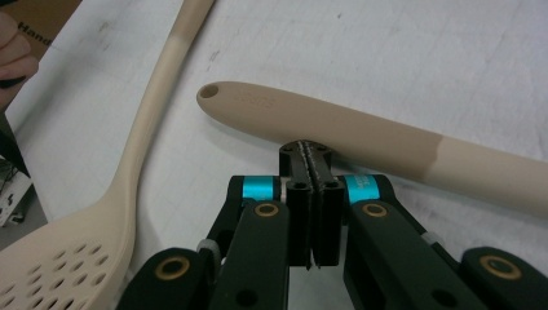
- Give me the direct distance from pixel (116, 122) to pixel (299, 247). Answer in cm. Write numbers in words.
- Twenty centimetres.
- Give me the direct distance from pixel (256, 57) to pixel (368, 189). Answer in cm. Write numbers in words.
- Eleven centimetres.
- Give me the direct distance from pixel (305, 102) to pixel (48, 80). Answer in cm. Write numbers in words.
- Forty-two centimetres.
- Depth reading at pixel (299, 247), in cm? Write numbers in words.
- Eight centimetres.
